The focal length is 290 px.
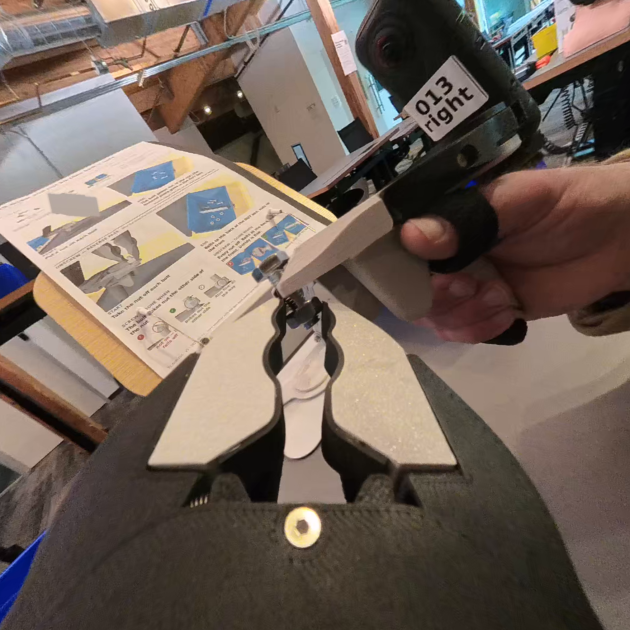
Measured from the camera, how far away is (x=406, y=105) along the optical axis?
0.610 ft

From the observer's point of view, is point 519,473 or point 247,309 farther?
point 247,309

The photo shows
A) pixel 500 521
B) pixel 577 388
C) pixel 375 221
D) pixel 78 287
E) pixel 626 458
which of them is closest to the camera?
pixel 500 521

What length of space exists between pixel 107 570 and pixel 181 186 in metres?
0.468

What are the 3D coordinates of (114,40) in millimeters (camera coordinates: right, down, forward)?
(-1820, -2478, 2654)

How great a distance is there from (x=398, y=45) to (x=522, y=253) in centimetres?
12.9

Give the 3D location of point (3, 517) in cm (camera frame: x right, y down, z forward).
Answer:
(-272.6, 177.1, 235.2)

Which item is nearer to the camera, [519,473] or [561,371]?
[519,473]

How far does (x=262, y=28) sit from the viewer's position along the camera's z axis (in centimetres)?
465.5

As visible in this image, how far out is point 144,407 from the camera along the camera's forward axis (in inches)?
2.86

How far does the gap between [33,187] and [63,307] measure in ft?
14.879

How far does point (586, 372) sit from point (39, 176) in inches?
195.76

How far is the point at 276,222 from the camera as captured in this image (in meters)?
0.404

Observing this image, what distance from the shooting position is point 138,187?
1.380 feet

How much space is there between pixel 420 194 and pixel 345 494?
271 mm

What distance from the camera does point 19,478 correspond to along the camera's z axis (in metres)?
2.879

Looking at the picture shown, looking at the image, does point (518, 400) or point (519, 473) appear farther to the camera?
point (518, 400)

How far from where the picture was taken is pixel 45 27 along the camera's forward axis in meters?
2.230

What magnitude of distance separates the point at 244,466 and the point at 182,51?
6.225 metres

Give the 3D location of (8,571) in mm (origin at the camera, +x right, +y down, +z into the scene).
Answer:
(-325, 271, 283)

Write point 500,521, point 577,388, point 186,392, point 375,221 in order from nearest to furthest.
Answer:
point 500,521, point 186,392, point 375,221, point 577,388

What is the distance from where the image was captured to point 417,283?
0.138 m

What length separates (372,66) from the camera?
17.7 cm
